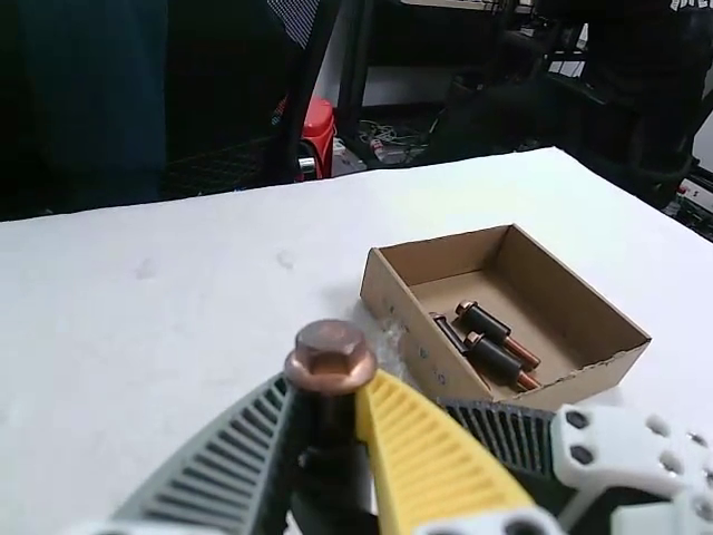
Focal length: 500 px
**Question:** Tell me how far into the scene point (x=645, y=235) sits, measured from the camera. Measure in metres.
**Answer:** About 0.644 m.

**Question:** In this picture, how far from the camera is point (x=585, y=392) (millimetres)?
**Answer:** Close to 408 mm.

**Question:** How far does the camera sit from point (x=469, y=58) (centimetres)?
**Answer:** It's 255.6 cm away.

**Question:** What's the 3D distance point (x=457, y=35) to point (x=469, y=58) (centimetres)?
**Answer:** Just about 14.5 cm.

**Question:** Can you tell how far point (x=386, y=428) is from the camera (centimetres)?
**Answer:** I'd estimate 10.2 cm.

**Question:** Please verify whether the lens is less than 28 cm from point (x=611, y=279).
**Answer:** No

